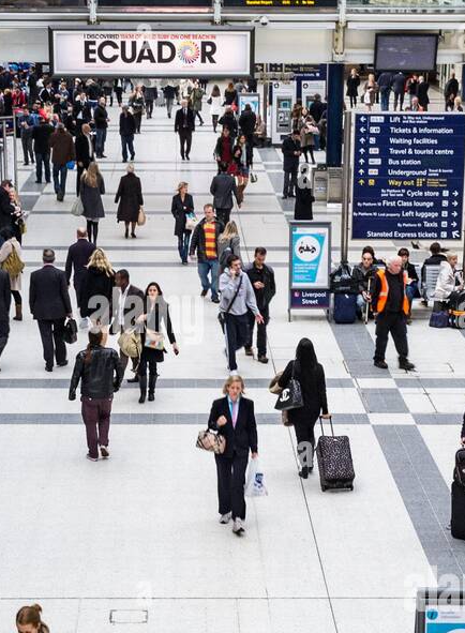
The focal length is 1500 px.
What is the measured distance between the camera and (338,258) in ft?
76.2

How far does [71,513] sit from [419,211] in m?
8.53

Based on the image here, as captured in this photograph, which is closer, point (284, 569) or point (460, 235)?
point (284, 569)

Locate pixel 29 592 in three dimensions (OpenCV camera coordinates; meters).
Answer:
(-1.56, 2.12, 11.38)

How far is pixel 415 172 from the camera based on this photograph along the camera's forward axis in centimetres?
1995

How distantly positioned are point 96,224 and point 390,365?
855cm

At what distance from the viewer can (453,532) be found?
12.6m

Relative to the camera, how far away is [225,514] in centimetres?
1291

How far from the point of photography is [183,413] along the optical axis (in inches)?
638

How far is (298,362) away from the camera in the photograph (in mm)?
13982

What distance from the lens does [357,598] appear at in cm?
1146

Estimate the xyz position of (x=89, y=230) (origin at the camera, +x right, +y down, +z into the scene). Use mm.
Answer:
(-2233, -1337, 23374)

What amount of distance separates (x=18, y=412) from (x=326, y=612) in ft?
19.5

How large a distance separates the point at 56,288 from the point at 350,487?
5054 millimetres

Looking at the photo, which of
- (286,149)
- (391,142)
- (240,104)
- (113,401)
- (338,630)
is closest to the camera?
(338,630)

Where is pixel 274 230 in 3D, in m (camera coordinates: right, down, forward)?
(0.75, -1.54, 27.11)

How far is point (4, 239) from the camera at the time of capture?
21.2m

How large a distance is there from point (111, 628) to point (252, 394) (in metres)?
6.26

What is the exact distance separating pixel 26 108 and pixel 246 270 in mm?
26542

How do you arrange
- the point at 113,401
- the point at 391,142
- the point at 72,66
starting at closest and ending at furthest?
the point at 113,401 < the point at 391,142 < the point at 72,66

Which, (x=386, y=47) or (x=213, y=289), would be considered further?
(x=386, y=47)

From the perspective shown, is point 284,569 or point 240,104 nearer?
point 284,569

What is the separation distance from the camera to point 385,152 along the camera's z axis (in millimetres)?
19887
